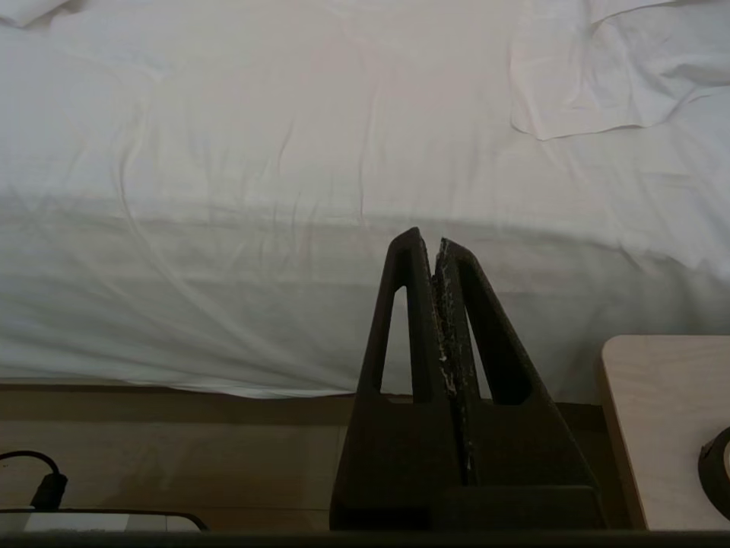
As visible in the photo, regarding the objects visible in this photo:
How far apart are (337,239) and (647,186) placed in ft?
0.725

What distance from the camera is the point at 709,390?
30.8 cm

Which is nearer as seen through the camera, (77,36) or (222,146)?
(222,146)

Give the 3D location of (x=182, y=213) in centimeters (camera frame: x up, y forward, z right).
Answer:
(4.3, 36.6, -13.0)

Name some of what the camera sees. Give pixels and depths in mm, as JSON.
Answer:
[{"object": "small table", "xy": [669, 396], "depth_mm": 308}]

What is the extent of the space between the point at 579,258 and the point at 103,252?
35.1 centimetres

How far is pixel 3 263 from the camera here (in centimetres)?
40.6

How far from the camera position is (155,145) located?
382 millimetres

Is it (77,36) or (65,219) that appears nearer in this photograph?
(65,219)

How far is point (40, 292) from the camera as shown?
0.420 metres

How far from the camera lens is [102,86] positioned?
42.3 cm

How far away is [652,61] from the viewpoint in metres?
0.348

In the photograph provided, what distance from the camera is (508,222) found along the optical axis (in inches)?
13.18

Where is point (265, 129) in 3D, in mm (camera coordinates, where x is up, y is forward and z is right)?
(108, 379, -74)

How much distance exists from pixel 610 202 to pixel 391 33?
9.77 inches

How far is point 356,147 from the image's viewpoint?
1.190ft

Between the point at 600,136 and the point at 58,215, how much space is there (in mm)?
399

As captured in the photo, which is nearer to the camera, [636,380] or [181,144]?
[636,380]
